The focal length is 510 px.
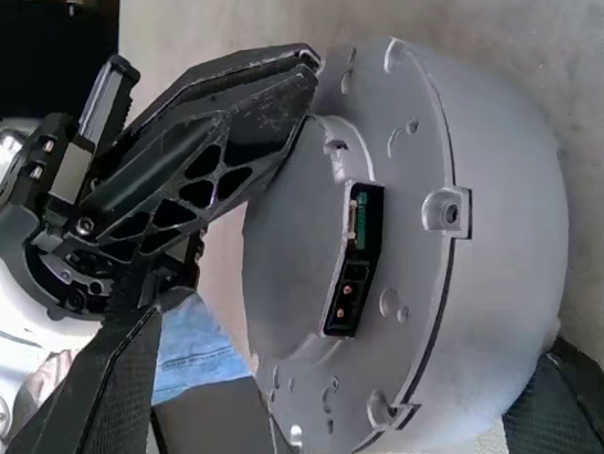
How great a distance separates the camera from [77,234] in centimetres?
11.8

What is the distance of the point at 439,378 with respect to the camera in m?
0.075

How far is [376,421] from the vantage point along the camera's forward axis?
0.260 ft

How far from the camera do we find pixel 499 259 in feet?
0.254

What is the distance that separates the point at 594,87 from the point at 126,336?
3.65 inches

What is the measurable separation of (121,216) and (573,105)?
0.307 feet

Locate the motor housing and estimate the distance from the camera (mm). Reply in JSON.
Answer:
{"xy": [411, 249], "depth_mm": 78}

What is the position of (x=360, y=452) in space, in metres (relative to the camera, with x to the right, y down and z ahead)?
(0.010, 0.037, 0.083)

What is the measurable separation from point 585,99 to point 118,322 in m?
0.093

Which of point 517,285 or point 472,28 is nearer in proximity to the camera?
point 517,285

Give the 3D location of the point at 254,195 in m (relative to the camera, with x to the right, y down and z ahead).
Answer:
(-0.011, -0.007, 0.121)

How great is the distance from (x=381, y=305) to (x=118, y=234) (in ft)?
0.220

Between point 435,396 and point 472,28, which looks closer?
point 435,396

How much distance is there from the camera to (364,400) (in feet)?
0.270

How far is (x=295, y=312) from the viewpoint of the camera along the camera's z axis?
103 mm

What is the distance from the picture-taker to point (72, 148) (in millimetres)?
134

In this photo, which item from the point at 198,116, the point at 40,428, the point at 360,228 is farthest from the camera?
the point at 198,116

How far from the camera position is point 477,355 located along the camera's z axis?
7.7 cm
